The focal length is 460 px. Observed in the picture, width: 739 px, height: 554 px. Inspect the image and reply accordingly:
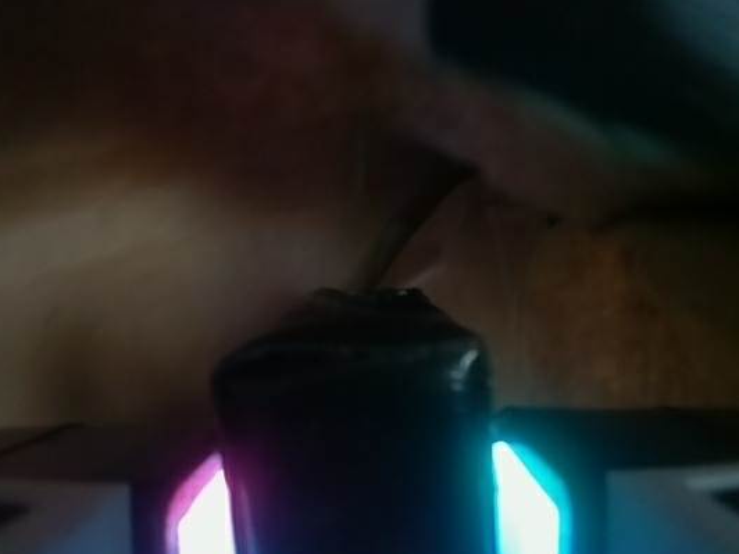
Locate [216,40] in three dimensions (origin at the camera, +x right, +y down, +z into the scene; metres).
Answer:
(-0.033, -0.052, 0.098)

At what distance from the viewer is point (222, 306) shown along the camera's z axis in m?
0.106

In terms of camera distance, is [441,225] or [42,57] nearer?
[42,57]

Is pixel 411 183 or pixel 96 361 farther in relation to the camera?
pixel 411 183

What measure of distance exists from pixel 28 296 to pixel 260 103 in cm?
6.6

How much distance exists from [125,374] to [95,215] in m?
0.035

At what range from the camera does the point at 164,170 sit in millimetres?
100

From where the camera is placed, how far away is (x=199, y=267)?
10.4cm

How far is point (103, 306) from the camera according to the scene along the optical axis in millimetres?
95

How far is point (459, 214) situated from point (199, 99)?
0.240 feet

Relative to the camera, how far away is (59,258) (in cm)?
9.2

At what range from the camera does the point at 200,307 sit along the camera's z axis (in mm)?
104

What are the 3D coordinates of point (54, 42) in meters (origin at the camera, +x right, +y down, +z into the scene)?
(-0.062, -0.047, 0.085)

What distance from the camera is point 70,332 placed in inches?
3.64

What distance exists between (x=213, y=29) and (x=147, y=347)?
7.1 cm

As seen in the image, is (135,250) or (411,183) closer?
(135,250)

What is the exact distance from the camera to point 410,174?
126 millimetres

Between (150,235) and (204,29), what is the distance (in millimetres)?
46

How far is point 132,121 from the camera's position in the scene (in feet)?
0.312

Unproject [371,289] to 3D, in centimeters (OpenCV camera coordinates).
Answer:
(0.1, 0.3, 12.0)

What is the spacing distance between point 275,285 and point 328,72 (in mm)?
53
